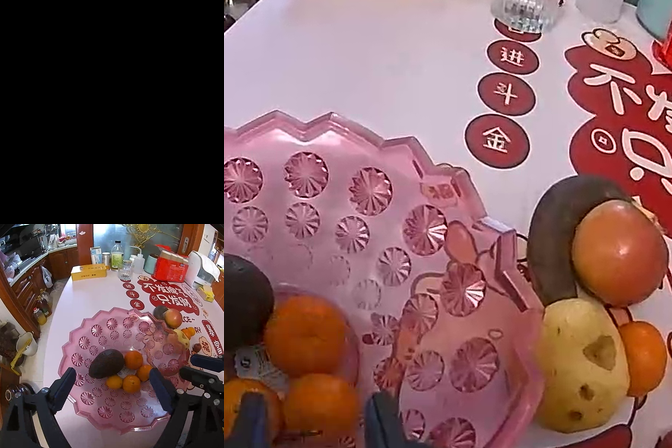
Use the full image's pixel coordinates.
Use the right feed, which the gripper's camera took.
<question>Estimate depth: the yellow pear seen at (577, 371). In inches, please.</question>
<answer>Roughly 8.8 inches.</answer>
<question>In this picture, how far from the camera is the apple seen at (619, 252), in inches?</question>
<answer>Roughly 11.0 inches.</answer>
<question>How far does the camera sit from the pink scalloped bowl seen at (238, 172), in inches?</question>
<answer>Roughly 10.8 inches.</answer>
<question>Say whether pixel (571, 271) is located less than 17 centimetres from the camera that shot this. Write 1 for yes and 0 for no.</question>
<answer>0</answer>
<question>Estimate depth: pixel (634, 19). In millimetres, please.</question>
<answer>Roughly 590 millimetres.</answer>
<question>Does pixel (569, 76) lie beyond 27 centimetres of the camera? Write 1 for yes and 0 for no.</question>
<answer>1</answer>
